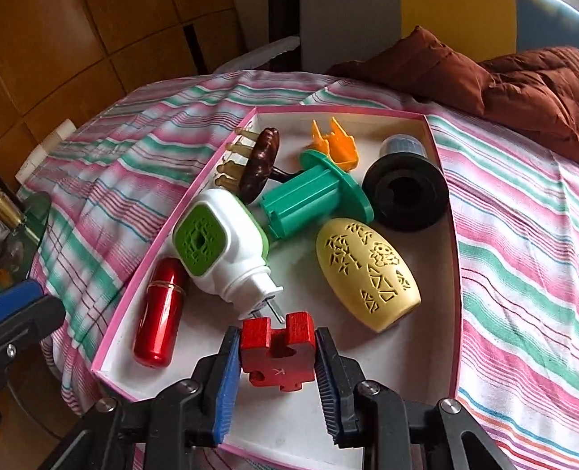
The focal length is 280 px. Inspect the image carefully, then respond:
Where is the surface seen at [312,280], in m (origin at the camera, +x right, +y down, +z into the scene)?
(0.014, 0.028, 0.168)

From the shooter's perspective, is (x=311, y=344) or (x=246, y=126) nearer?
(x=311, y=344)

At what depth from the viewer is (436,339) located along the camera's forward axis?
127mm

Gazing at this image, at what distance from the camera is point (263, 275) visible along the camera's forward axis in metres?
0.148

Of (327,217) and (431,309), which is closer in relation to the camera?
(431,309)

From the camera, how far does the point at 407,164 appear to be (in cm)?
15.5

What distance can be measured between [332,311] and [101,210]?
0.276 meters

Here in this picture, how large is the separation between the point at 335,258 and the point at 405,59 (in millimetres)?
326

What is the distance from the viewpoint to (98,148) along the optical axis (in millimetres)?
414

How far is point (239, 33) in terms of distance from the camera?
1165 millimetres

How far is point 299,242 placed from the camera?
189 millimetres

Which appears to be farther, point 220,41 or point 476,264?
point 220,41

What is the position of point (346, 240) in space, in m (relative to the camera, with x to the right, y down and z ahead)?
(0.032, 0.003, 0.150)

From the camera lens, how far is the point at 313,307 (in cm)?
15.7

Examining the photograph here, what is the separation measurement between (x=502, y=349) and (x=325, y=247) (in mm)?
132

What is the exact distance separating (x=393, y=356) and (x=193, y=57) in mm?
1339

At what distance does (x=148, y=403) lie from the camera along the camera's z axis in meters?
0.066
